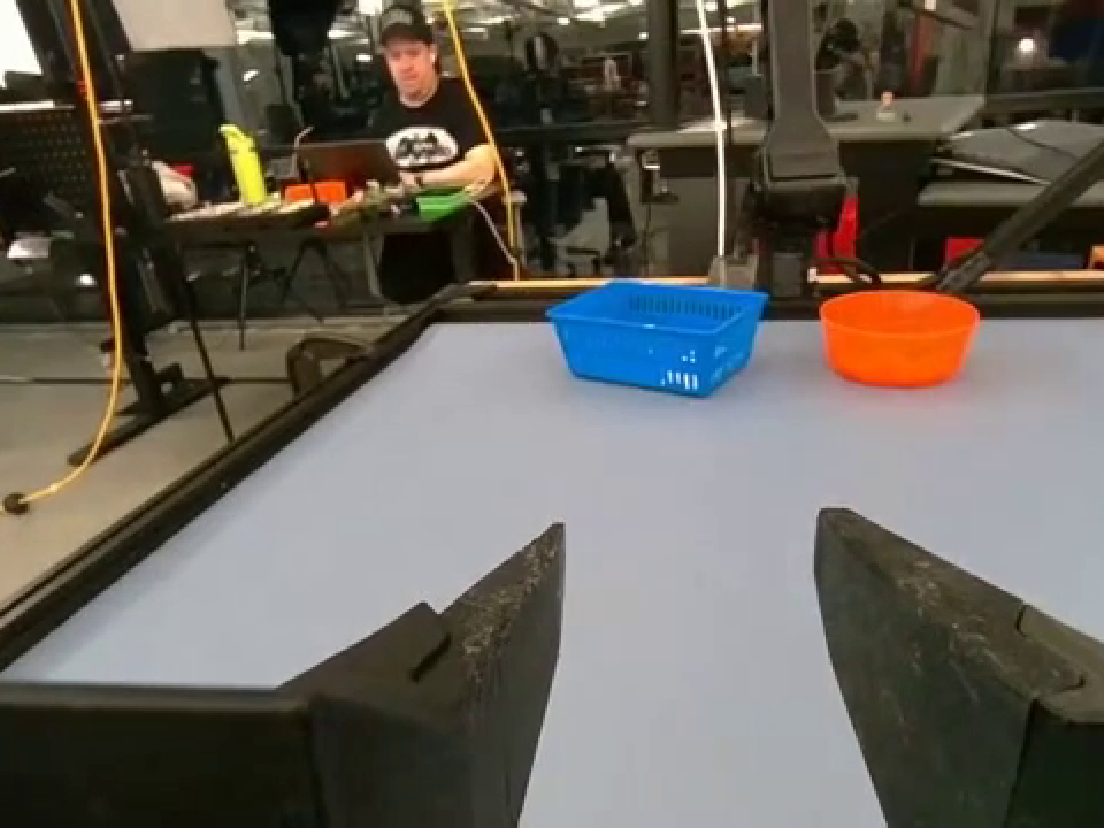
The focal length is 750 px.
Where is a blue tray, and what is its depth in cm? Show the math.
Location: (661, 336)
Edge pixels: (556, 330), (751, 346)
Span in the image = √((751 - 556)² + (346 - 330)²) = 196 px
True span ≈ 16.0 cm
Distance = focal length × true span / span in the image = 750 × 16.0 / 196 = 61.2 cm
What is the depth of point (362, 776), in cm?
4.2
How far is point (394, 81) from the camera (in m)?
2.354
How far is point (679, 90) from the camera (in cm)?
113.5
